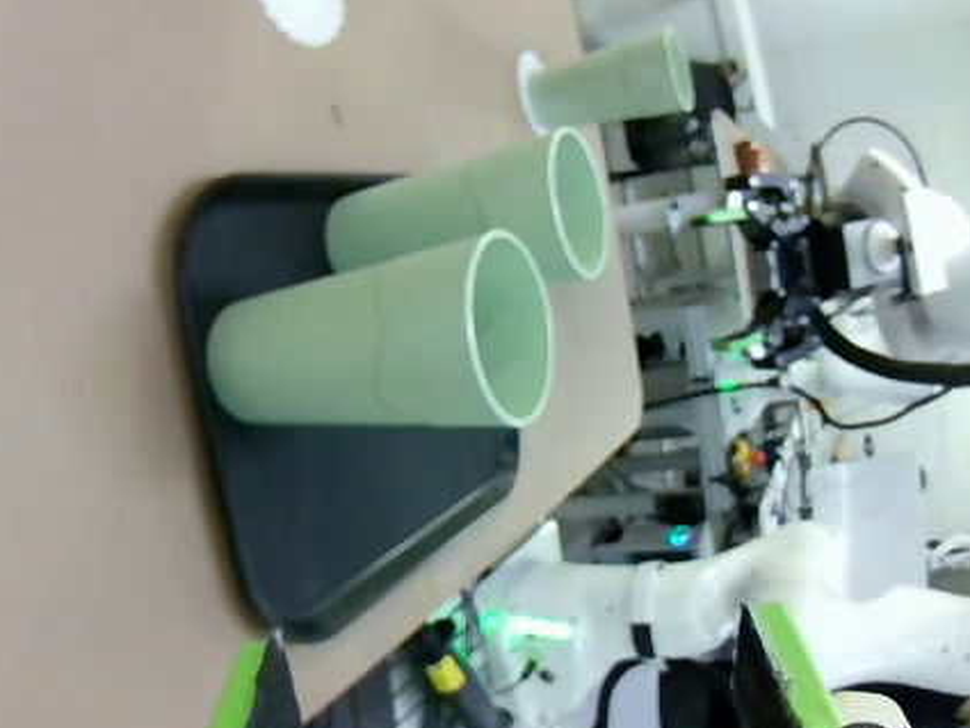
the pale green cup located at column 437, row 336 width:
2.8 inches
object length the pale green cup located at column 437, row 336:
6.8 inches
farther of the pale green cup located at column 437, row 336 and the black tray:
the black tray
